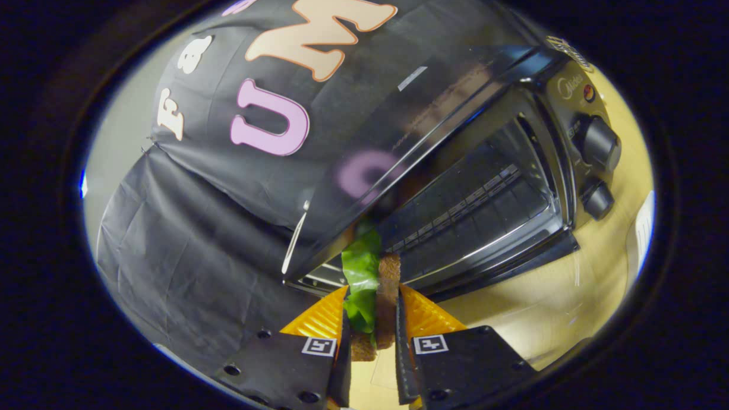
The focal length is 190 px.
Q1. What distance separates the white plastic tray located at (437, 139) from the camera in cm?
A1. Not found.

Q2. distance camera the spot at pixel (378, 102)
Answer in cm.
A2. Approximately 47.7 centimeters.

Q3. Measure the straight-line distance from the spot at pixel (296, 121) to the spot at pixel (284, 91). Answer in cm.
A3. Approximately 12.4 centimeters.

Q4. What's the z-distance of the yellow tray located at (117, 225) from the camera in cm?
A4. No yellow tray visible.

